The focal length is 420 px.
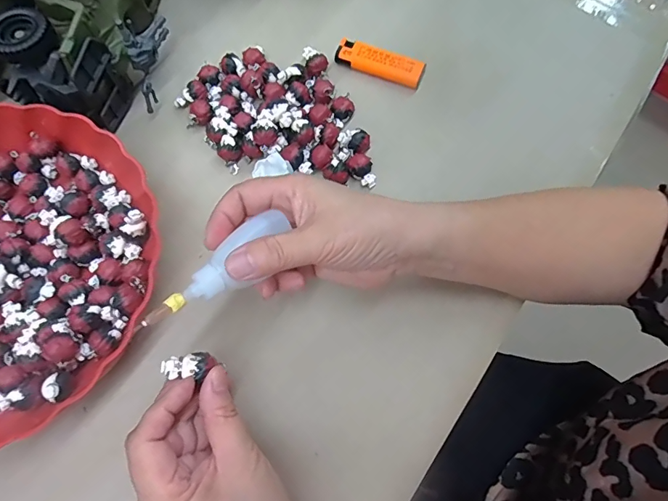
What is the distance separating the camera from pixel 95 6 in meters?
0.36

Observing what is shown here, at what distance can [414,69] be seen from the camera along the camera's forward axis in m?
0.38

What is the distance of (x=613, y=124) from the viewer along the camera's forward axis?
36.8 cm

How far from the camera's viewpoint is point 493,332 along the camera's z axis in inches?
12.06

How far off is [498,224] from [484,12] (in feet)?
0.81

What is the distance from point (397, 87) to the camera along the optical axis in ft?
1.27

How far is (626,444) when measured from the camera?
220 mm

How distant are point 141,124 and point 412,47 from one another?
0.25 metres

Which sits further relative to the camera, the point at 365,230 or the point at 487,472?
the point at 487,472

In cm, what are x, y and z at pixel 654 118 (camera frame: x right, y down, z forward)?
(93.0, -38.1, 121.8)

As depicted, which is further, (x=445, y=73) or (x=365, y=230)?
(x=445, y=73)

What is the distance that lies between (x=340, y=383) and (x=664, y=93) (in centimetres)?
139.2

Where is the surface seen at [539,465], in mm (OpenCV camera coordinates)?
(174, 182, 352)

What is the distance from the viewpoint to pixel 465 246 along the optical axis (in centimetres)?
26.4

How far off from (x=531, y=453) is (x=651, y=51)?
39.2cm

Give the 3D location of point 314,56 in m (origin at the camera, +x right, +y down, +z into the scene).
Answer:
(-0.018, -0.173, 0.379)

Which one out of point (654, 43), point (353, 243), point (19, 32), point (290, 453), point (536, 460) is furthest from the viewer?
point (654, 43)

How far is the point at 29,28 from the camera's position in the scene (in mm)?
318

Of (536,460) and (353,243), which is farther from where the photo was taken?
(536,460)

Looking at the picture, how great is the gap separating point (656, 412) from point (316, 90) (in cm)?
32.9

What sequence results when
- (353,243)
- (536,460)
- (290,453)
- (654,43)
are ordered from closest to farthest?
1. (353,243)
2. (290,453)
3. (536,460)
4. (654,43)

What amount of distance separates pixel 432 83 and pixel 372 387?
0.885 feet

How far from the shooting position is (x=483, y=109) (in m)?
0.38
